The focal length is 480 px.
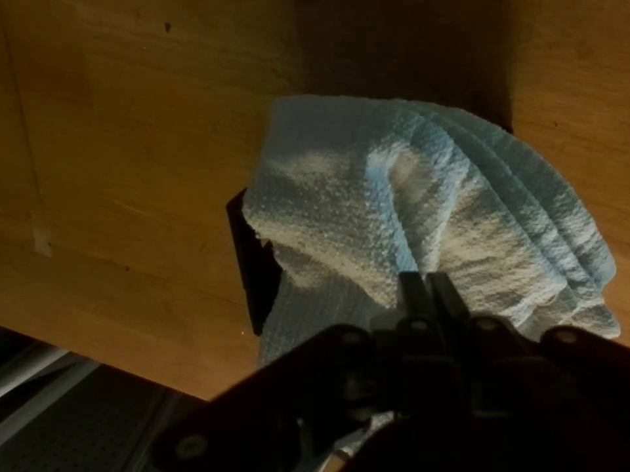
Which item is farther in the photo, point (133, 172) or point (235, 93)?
point (133, 172)

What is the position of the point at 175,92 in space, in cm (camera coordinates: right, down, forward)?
(-10.4, -10.8, 36.8)

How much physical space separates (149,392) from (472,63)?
994 millimetres

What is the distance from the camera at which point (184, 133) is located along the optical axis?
1.254ft

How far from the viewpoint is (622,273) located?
0.32 metres

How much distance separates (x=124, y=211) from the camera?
1.453 feet

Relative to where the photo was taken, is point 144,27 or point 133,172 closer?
point 144,27

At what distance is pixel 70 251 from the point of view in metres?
0.49

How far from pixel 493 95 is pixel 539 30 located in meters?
0.04

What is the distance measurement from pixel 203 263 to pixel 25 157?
18.8 centimetres

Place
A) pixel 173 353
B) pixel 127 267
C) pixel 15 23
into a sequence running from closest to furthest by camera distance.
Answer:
pixel 15 23 < pixel 127 267 < pixel 173 353

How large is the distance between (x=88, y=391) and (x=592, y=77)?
1.12 m

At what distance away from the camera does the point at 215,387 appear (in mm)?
523

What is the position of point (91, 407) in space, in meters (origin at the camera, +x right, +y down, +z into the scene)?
(-0.480, 0.370, 1.056)

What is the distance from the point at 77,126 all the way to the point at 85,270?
156 mm

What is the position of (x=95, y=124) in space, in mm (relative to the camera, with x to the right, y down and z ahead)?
(-181, -92, 406)

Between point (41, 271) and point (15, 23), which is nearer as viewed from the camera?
point (15, 23)

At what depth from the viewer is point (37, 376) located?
1065mm

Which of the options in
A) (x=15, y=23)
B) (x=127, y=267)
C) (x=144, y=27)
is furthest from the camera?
(x=127, y=267)

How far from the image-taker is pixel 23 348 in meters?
1.29

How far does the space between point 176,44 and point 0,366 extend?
48.46 inches

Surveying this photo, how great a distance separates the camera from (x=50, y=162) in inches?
17.48

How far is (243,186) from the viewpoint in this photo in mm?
388
